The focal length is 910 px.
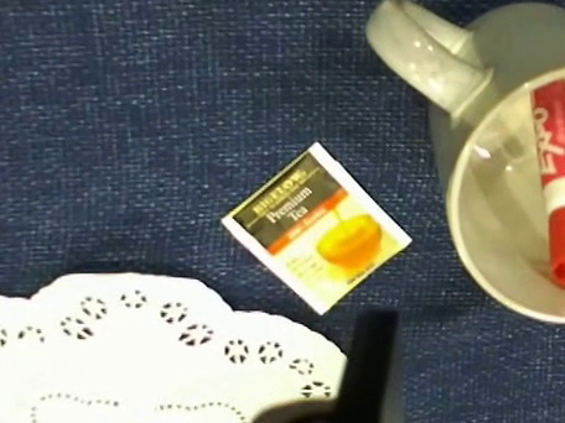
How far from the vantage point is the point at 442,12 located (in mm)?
370

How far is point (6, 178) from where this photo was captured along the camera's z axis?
40.9 centimetres

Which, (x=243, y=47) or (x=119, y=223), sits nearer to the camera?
(x=243, y=47)

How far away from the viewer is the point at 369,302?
0.427 meters

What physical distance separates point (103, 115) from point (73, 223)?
51 millimetres

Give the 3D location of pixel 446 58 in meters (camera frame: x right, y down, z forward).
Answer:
(0.049, -0.046, 0.272)

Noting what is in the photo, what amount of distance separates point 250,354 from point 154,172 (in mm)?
96

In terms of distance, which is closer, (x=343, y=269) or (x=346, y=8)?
(x=346, y=8)

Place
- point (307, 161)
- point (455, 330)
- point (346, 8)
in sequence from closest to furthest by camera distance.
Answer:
point (346, 8) → point (307, 161) → point (455, 330)

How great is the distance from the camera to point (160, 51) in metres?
0.383

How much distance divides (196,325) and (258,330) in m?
0.027

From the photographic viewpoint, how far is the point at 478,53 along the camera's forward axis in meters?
0.302

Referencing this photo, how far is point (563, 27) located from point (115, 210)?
20.7 centimetres

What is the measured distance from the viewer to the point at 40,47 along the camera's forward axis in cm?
38.6

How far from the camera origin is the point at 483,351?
1.421 feet

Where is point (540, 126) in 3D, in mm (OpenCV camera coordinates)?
(86, -29, 298)

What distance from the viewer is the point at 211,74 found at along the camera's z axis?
38.6 cm

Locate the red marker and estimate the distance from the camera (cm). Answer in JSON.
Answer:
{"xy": [564, 177], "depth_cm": 29.3}
